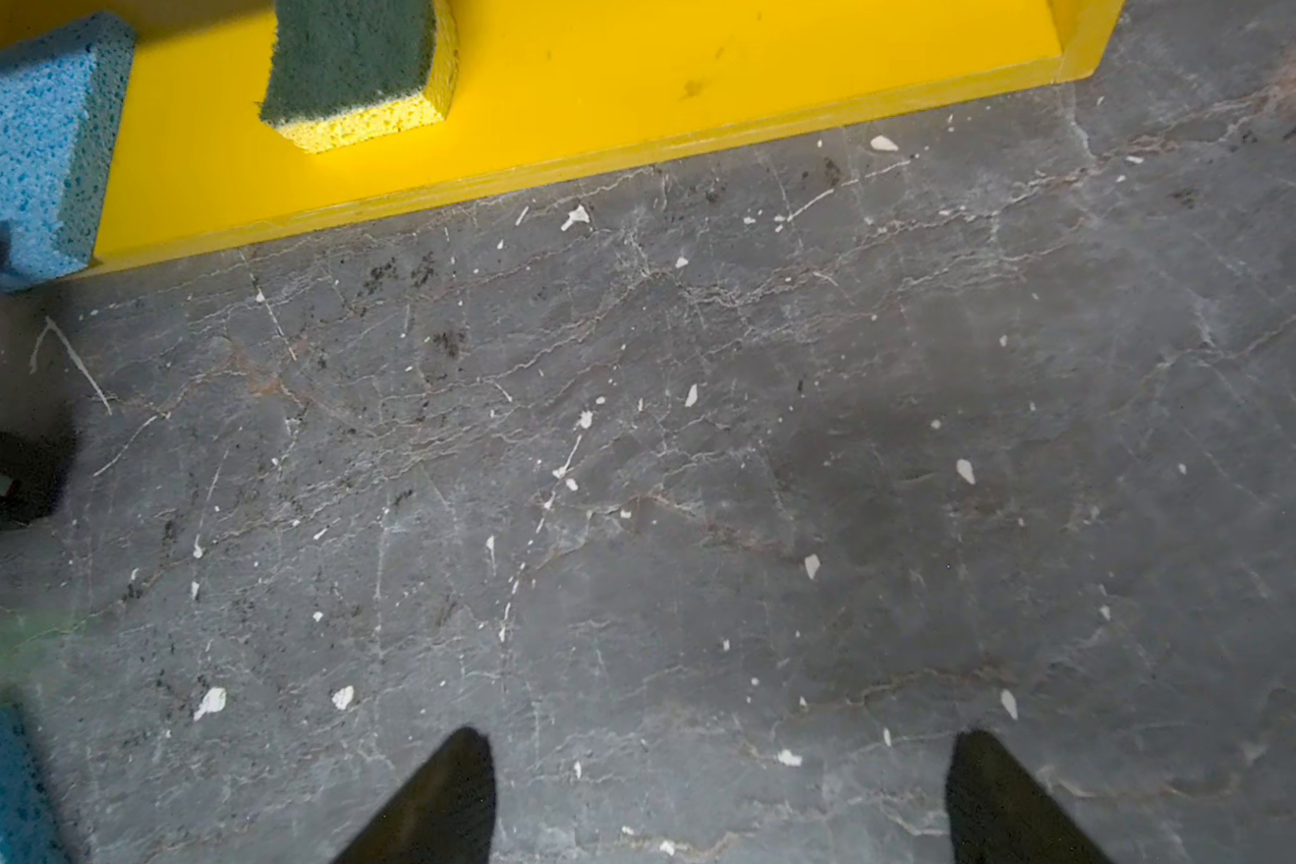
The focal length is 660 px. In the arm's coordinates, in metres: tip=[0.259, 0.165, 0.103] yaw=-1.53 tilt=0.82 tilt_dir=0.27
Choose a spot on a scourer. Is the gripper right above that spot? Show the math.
Scourer: pixel (361, 83)
Where the gripper would land: (798, 692)
Error right in the picture: about -0.146 m
Error up in the picture: about 0.194 m
Picture right, in the arm's axes = (cos(yaw), sin(yaw)) = (cos(-1.53), sin(-1.53)) = (0.041, -0.999)
Picture up, in the arm's axes = (-sin(yaw), cos(yaw)) = (0.999, 0.041)
Move = error right * picture right + error up * picture up = -0.146 * (0.041, -0.999) + 0.194 * (0.999, 0.041) = (0.188, 0.154) m
New position = tip + move = (0.259, 0.165) + (0.188, 0.154) = (0.447, 0.319) m
Length of the move = sqrt(0.188^2 + 0.154^2) = 0.243 m
Lined up (within 0.02 m)? 0.243 >= 0.02, so no
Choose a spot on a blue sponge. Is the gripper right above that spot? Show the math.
Blue sponge: pixel (27, 181)
Where the gripper would land: (798, 692)
Error right in the picture: about -0.321 m
Error up in the picture: about 0.189 m
Picture right, in the arm's axes = (cos(yaw), sin(yaw)) = (cos(-1.53), sin(-1.53)) = (0.041, -0.999)
Picture up, in the arm's axes = (-sin(yaw), cos(yaw)) = (0.999, 0.041)
Move = error right * picture right + error up * picture up = -0.321 * (0.041, -0.999) + 0.189 * (0.999, 0.041) = (0.176, 0.328) m
New position = tip + move = (0.259, 0.165) + (0.176, 0.328) = (0.435, 0.493) m
Length of the move = sqrt(0.176^2 + 0.328^2) = 0.372 m
Lined up (within 0.02 m)? 0.372 >= 0.02, so no
